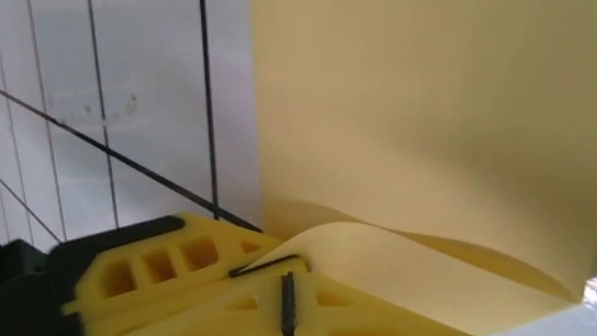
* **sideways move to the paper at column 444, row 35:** 3 cm to the right
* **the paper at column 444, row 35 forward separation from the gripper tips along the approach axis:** 4 cm
